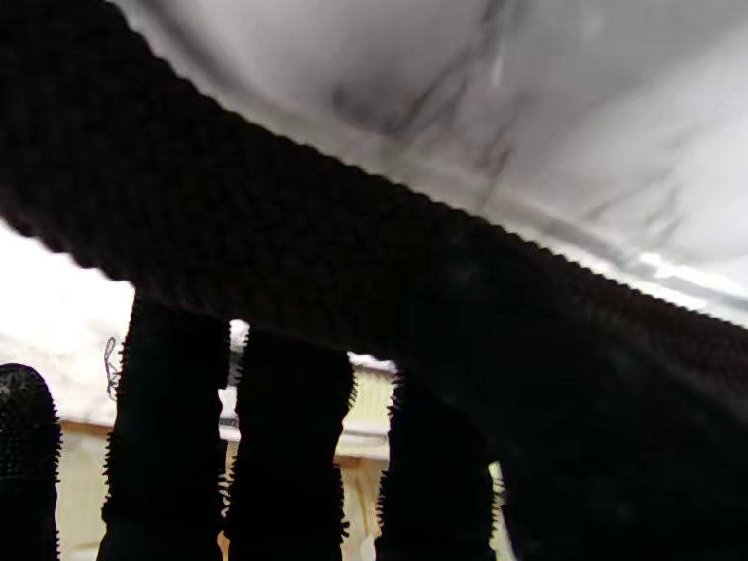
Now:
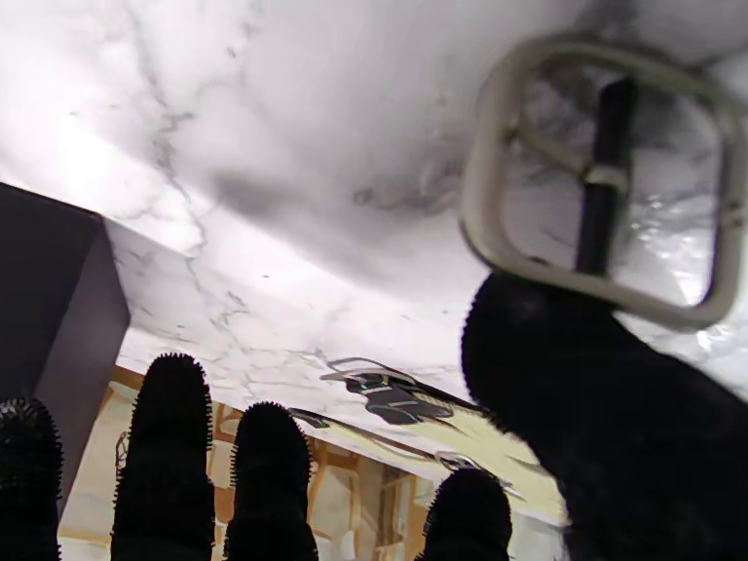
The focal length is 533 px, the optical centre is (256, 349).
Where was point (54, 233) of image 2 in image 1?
out of view
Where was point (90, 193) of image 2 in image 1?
out of view
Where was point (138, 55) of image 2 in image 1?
out of view
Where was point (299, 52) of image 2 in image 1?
out of view
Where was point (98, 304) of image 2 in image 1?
out of view
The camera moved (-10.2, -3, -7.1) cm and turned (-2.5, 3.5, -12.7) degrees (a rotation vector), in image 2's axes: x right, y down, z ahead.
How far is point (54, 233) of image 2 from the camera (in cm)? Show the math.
Match in image 1: out of view, so can't triangulate
Depth ~ 19.2 cm
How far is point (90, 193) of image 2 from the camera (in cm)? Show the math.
Match in image 1: out of view, so can't triangulate
Depth ~ 18.0 cm
